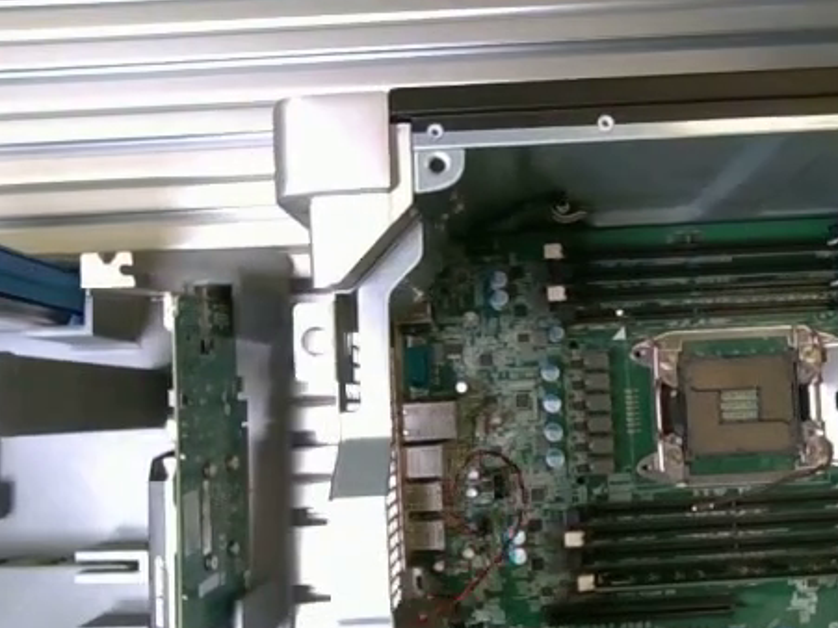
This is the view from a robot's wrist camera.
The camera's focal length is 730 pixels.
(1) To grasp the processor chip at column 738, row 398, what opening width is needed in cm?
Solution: 5.5
